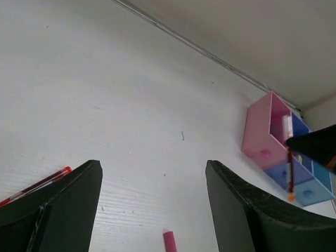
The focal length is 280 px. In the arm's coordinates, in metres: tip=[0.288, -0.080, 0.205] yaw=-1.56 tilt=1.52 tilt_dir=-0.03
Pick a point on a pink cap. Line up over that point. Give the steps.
Pink cap: at (170, 243)
Going straight down, the gripper lands at: (44, 242)
Offset right in the image ≈ 0.158 m
Offset up in the image ≈ 0.021 m
Image right, in the arm's axes = (cos(yaw), sin(yaw)) = (cos(-1.56), sin(-1.56)) = (0.011, -1.000)
Image up, in the arm's axes = (-sin(yaw), cos(yaw)) = (1.000, 0.011)
Move = offset right × image right + offset up × image up = 0.158 × (0.011, -1.000) + 0.021 × (1.000, 0.011) = (0.023, -0.158) m
Target = tip + move = (0.288, -0.080) + (0.023, -0.158) = (0.311, -0.238) m
Length of the move = √(0.023² + (-0.158)²) = 0.160 m
Lined up to begin with (within 0.02 m)? 0.160 ≥ 0.02, so no
